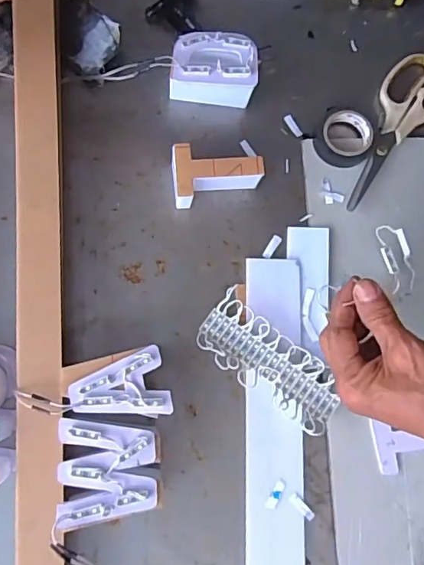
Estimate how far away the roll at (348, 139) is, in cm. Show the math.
Edge pixels: (315, 138), (374, 137)
True span ≈ 6.0 cm
Span in the image = sqrt((374 - 315)^2 + (138 - 137)^2) = 59 px
Focal length ≈ 500 px
Depth = focal length * true span / span in the image = 500 * 6.0 / 59 = 50.8 cm
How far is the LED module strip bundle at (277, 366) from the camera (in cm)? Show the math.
Edge pixels: (210, 311), (330, 417)
True span ≈ 14.7 cm
Span in the image = sqrt((330 - 210)^2 + (417 - 311)^2) = 160 px
Depth = focal length * true span / span in the image = 500 * 14.7 / 160 = 45.9 cm
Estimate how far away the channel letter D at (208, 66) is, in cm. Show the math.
Edge pixels: (170, 70), (258, 70)
True span ≈ 9.0 cm
Span in the image = 258 - 170 = 88 px
Depth = focal length * true span / span in the image = 500 * 9.0 / 88 = 51.1 cm
